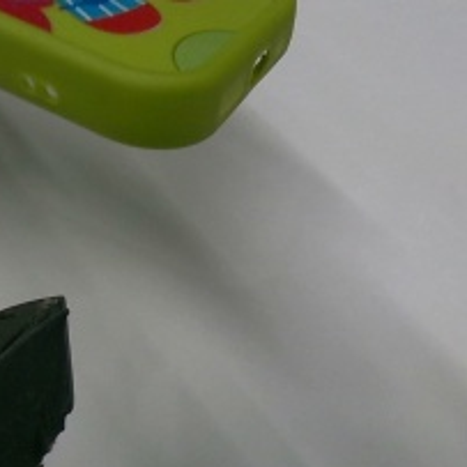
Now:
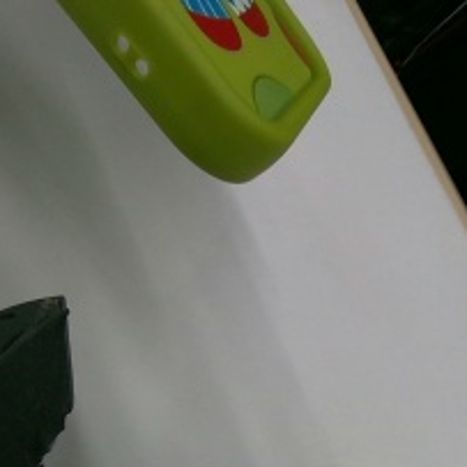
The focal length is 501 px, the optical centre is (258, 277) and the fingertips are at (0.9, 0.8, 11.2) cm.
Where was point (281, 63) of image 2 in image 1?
[221, 11]
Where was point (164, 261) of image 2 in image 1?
[242, 252]
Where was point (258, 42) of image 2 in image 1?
[187, 8]
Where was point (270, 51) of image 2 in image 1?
[204, 9]
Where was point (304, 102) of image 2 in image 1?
[252, 30]
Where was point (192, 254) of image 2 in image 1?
[271, 235]
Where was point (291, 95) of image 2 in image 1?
[233, 33]
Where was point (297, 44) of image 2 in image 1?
out of view
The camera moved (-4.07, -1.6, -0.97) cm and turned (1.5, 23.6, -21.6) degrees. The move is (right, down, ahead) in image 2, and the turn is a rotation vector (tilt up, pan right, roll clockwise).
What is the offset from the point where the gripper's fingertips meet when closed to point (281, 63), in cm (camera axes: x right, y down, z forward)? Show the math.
In image 1: (221, 11)
Lens distortion: small
Corrected for the turn = (221, 11) rotated by (-1.5, -23.6, 21.6) degrees = (114, -27)
Parallax in x = 114 - 281 = -167 px
Pixels from centre = 114 - 258 = -144 px
Depth = (focal length · move right - pixels from centre · move ahead) / parallax = (501 · (-4.07) - (-144) · (-0.97)) / (-167) = (-2039.07 - 139.68) / (-167) = -2178.75 / (-167) = 13.0 cm
Right of the camera = (x - centre x) · depth / focal length = (281 - 258) · 13.0 / 501 = 0.6 cm
Down from the camera = (y - centre y) · depth / focal length = (63 - 277) · 13.0 / 501 = -5.6 cm
Offset = (right, down, depth) - fingertips = (0.6, -5.6, 13.0) - (0.9, 0.8, 11.2) = (-0.3, -6.4, 1.8) cm
Between the fingers? no
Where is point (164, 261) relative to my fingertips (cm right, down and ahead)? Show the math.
In image 1: (242, 252)
Lens distortion: small
Corrected for the turn = (242, 252) rotated by (-1.5, -23.6, 21.6) degrees = (35, 217)
Parallax in x = 35 - 164 = -129 px
Pixels from centre = 35 - 258 = -223 px
Depth = (focal length · move right - pixels from centre · move ahead) / parallax = (501 · (-4.07) - (-223) · (-0.97)) / (-129) = (-2039.07 - 216.31) / (-129) = -2255.38 / (-129) = 17.5 cm
Right of the camera = (x - centre x) · depth / focal length = (164 - 258) · 17.5 / 501 = -3.3 cm
Down from the camera = (y - centre y) · depth / focal length = (261 - 277) · 17.5 / 501 = -0.6 cm
Offset = (right, down, depth) - fingertips = (-3.3, -0.6, 17.5) - (0.9, 0.8, 11.2) = (-4.2, -1.4, 6.3) cm
Between the fingers? no
